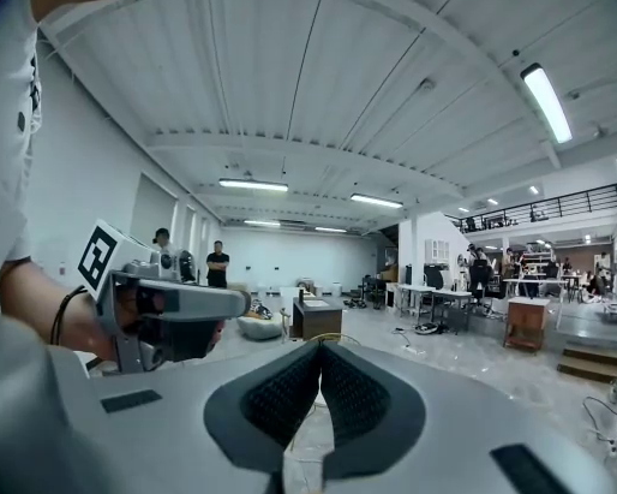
Q: Give me the range from the camera to the point at <294, 89>. (in meters) Leave out the unit.
A: 1.39
Q: I need the actual distance from the point at <355, 278> to the point at <249, 128>, not the on-screen one. (in meters) Leave out the unit.
A: 5.15
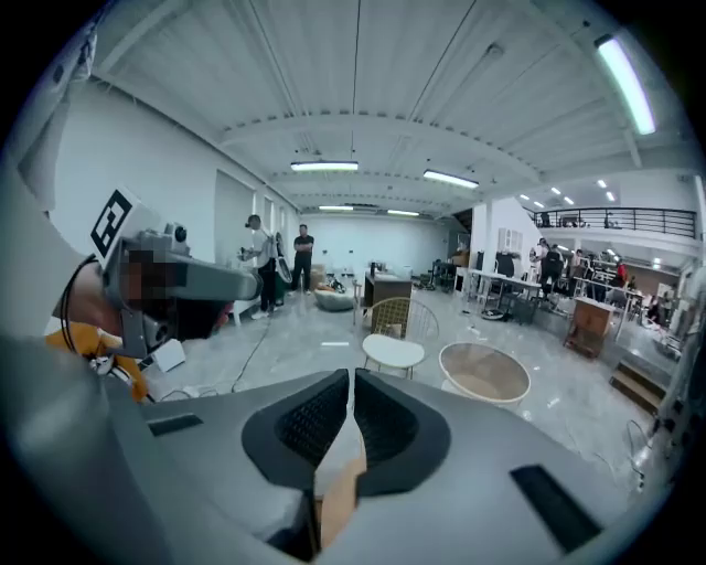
Q: Give me the range from the camera to the point at <424, 191>. (in meters) Leave out the unit.
A: 3.88
Q: I need the actual distance from the point at <424, 191> to the point at <268, 281>, not the on-screen one. (in meters) Leave out the unit.
A: 4.33
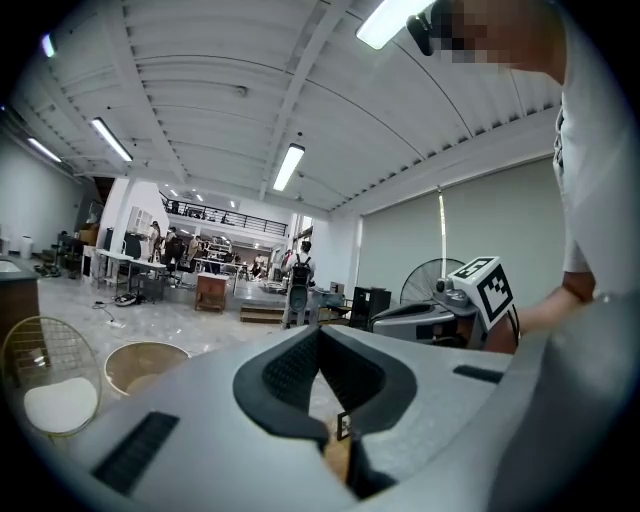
Q: Give me the range from the camera to the point at <421, 289>. (in meters) Leave out the unit.
A: 1.14
Q: I need the actual distance from the point at <206, 299> to the point at <421, 289>, not the on-screen one. (in meters) Leave out the unit.
A: 3.75
